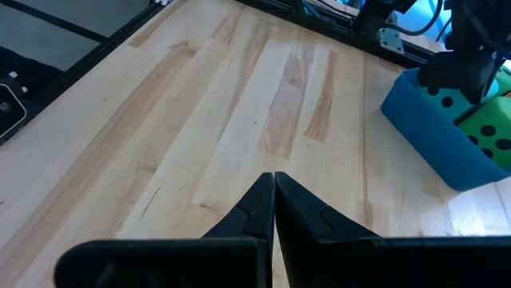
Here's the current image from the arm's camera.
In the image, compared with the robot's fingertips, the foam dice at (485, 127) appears higher.
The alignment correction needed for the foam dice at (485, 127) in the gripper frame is 313 millimeters right and 51 millimeters down.
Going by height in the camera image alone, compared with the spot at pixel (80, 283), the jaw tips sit higher.
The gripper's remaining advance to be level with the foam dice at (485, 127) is 251 millimeters.
